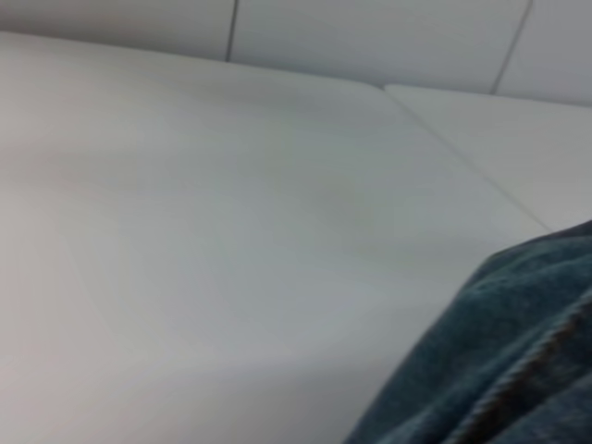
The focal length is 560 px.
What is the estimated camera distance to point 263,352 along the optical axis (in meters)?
0.27

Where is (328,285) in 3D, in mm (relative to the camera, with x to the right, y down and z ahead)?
(16, 37, 335)

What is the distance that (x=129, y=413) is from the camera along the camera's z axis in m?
0.23

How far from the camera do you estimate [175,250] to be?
0.33 metres

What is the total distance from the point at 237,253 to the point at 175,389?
0.11 m

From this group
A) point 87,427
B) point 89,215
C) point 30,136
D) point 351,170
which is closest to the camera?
point 87,427

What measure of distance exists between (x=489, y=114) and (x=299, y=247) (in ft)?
1.59

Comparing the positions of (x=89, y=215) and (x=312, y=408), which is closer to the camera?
(x=312, y=408)

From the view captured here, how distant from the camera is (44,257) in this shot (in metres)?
0.30

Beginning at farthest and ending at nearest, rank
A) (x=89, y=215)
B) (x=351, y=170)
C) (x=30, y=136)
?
(x=351, y=170)
(x=30, y=136)
(x=89, y=215)

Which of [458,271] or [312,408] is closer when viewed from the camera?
[312,408]

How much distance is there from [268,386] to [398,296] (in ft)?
0.38

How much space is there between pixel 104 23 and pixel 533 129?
1.763 feet

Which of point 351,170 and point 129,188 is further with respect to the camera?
point 351,170

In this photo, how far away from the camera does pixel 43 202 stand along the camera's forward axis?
341 mm

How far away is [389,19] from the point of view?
707 millimetres

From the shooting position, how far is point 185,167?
0.42 m

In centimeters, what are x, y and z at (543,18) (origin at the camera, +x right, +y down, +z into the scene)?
(33.0, -28.1, 77.3)

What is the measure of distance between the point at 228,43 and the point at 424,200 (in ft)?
1.09

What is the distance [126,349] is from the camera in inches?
10.11

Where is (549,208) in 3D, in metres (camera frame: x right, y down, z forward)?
(0.227, -0.014, 0.518)

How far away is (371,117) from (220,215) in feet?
1.01

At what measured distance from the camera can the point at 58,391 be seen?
22.9cm
